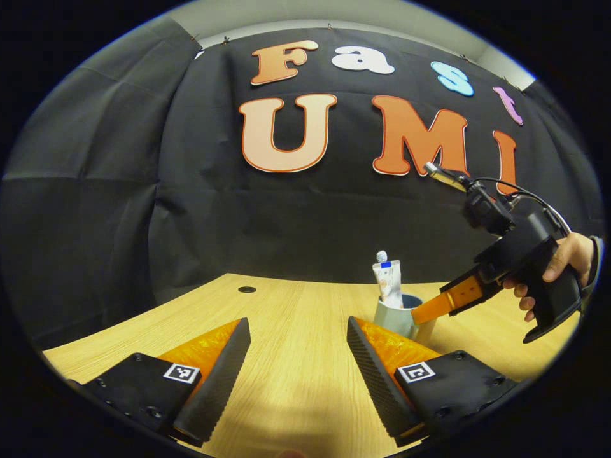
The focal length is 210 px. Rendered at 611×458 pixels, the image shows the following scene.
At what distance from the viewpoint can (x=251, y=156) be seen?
0.60m

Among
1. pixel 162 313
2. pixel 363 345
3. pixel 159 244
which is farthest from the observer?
pixel 159 244

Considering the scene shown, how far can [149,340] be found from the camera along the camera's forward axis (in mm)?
260

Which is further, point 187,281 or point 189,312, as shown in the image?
point 187,281

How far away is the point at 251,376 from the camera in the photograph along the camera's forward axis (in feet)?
0.81

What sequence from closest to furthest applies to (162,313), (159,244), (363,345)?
(363,345) < (162,313) < (159,244)

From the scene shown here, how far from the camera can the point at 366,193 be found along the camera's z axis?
605 mm

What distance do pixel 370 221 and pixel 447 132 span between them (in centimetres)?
49.5

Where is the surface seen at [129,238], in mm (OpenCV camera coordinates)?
(-520, 30, 436)

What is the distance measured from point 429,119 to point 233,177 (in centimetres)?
74.1

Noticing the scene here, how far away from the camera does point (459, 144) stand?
532mm

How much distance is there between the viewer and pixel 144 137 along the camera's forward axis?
0.42m

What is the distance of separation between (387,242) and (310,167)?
0.36 metres

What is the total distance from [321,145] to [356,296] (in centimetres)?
54.4

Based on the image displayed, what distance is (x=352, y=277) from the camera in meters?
0.67

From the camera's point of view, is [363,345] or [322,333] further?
[322,333]

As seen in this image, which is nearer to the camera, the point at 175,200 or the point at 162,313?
the point at 162,313

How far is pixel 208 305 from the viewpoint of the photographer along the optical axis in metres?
0.47

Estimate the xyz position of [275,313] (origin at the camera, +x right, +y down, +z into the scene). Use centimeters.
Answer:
(-7.7, 25.1, 48.5)

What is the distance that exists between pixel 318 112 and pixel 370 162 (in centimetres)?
24.8

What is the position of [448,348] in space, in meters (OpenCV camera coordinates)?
(0.320, 0.296, 0.288)

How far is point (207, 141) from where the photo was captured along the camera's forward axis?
0.59 metres

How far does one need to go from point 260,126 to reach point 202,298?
2.092ft
